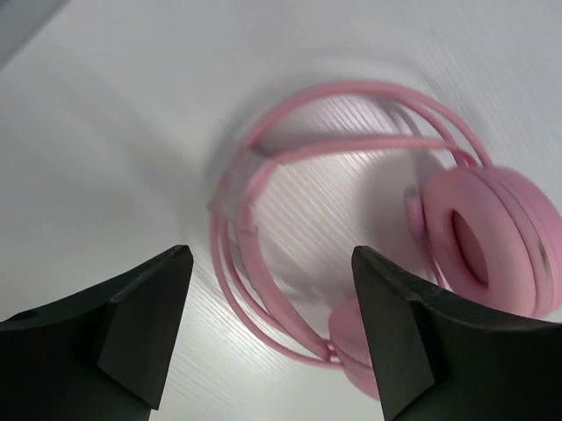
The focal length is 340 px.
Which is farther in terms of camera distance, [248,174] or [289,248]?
[289,248]

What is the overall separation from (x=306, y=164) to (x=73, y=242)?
0.165 m

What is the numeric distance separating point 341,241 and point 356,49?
0.132 metres

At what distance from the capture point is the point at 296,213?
0.804 ft

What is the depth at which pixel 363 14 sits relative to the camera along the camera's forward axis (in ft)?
0.711

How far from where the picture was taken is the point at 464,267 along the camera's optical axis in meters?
0.225

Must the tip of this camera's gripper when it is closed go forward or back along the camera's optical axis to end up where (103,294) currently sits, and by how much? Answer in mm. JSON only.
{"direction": "back", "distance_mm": 58}

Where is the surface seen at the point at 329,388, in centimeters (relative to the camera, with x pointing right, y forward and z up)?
(3.9, 29.1, -14.8)

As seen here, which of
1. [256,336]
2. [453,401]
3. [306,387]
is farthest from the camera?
[306,387]

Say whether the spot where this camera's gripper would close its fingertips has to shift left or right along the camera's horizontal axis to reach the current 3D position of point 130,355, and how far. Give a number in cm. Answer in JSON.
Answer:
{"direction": "left", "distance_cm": 3.6}

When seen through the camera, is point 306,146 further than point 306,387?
No

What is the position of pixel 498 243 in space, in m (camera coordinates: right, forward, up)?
(0.110, 0.175, -0.014)

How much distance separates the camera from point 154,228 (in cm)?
23.2

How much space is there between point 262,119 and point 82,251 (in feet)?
0.486

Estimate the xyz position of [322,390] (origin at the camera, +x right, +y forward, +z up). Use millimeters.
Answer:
(33, 290, -149)

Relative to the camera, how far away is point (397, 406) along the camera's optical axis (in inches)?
3.71

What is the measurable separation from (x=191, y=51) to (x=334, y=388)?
28.0cm

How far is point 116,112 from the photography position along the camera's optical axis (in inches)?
8.25

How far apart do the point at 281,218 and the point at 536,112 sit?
0.676 feet

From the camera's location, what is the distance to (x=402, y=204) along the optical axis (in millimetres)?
256

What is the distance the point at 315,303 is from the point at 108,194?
167mm

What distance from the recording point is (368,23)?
21.9 centimetres

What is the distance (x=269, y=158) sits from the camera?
225 mm

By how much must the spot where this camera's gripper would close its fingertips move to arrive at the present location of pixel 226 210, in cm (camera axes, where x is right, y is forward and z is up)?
(-3.2, 8.1, 1.9)

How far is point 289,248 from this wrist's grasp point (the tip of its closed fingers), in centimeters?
10.3

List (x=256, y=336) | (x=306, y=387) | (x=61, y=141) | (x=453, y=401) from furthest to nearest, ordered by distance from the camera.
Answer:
(x=306, y=387) → (x=256, y=336) → (x=61, y=141) → (x=453, y=401)

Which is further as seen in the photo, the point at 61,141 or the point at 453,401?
the point at 61,141
